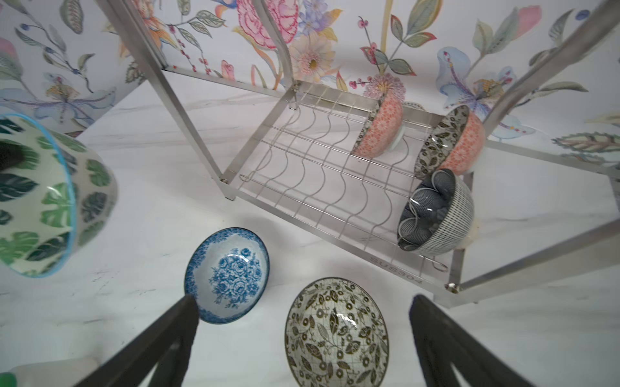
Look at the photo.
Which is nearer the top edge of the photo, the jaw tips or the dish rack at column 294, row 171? the dish rack at column 294, row 171
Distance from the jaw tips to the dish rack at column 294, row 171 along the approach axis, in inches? approximately 13.6 in
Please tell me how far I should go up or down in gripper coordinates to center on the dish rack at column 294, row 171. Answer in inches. down: 3.6 in
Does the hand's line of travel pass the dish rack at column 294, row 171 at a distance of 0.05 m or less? nope
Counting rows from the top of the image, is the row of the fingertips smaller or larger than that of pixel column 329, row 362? smaller
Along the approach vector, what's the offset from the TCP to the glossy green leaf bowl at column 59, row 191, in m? approximately 0.130 m
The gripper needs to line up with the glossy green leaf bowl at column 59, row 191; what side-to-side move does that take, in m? left: 0.240 m
